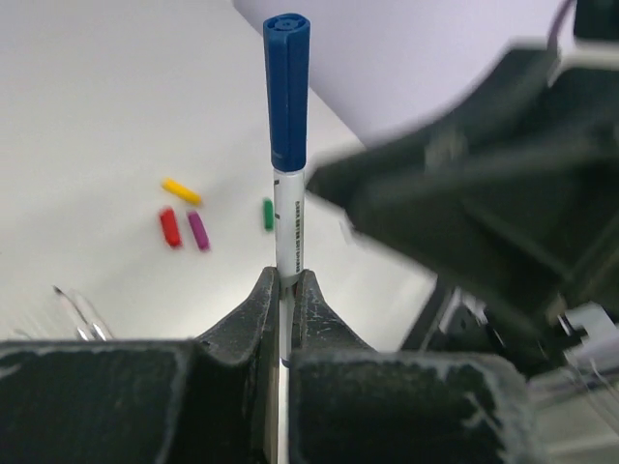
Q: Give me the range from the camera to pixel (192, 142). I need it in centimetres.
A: 46.0cm.
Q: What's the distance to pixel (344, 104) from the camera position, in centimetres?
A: 75.2cm.
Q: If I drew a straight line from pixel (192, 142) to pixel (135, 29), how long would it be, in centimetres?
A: 21.6cm.
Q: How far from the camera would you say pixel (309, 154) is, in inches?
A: 23.4in.
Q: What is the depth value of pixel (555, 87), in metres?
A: 0.151m.
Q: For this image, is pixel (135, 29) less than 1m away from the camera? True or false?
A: True.
